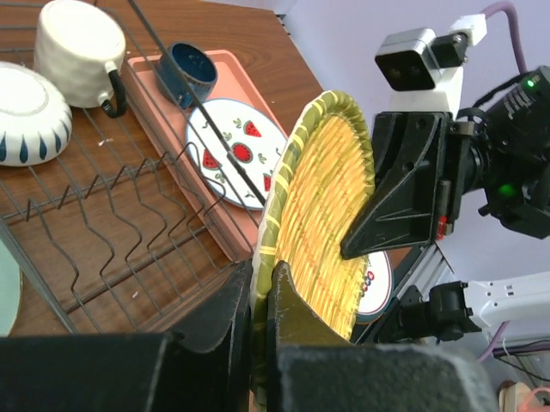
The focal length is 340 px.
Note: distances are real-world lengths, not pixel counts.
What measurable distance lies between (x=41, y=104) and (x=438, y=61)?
1.219ft

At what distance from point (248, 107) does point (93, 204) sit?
307mm

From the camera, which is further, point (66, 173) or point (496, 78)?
point (496, 78)

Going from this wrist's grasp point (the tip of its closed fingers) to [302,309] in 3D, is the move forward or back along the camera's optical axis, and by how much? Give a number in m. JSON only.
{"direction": "back", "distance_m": 0.061}

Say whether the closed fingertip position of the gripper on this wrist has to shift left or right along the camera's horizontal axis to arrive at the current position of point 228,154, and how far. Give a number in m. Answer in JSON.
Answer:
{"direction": "left", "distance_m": 0.060}

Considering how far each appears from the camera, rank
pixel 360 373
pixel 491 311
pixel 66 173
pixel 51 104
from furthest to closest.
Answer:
1. pixel 491 311
2. pixel 66 173
3. pixel 51 104
4. pixel 360 373

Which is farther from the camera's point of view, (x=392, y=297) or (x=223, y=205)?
(x=392, y=297)

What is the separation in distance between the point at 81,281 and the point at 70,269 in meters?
0.017

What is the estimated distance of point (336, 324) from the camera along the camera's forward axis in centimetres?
22.8

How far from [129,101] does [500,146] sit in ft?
1.519

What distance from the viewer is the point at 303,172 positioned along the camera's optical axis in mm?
167

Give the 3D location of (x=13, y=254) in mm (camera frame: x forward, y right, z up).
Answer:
(313, -253, -43)

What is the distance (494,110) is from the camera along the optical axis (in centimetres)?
28.0

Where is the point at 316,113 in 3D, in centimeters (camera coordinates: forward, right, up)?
(15.2, 1.6, 4.3)

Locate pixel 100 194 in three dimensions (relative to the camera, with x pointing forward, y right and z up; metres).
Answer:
(0.413, -0.224, 0.018)

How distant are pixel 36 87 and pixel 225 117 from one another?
0.895 ft

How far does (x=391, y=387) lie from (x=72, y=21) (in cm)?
45.9

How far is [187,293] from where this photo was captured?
43.0 cm

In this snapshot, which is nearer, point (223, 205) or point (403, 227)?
point (403, 227)

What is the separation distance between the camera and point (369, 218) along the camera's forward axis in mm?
240

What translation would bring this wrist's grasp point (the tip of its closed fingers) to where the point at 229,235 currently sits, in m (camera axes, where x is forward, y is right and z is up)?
(0.323, -0.063, -0.013)

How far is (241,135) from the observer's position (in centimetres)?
56.8

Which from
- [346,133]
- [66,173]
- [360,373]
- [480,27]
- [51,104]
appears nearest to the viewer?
[360,373]

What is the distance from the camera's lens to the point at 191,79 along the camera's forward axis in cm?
47.2

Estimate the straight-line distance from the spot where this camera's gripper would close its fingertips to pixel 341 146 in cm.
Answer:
9.3

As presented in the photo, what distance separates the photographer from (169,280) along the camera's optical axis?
42.1 centimetres

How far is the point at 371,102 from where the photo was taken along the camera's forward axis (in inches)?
33.66
